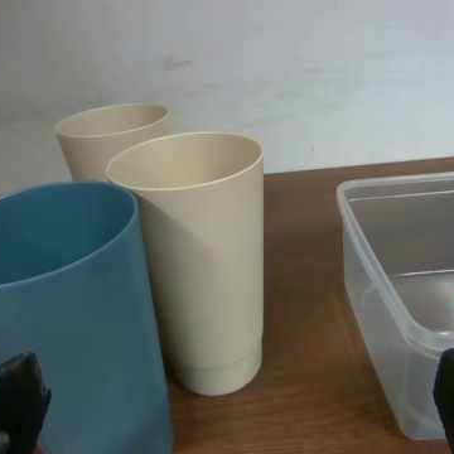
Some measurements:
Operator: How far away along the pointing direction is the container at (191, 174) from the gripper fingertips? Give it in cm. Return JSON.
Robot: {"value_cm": 20.7}
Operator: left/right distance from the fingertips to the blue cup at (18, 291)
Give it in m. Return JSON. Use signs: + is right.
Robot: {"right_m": -0.087}
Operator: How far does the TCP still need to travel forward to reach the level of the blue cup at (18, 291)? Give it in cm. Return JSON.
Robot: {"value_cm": 5.9}
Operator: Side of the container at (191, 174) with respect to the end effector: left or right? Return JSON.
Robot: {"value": "left"}
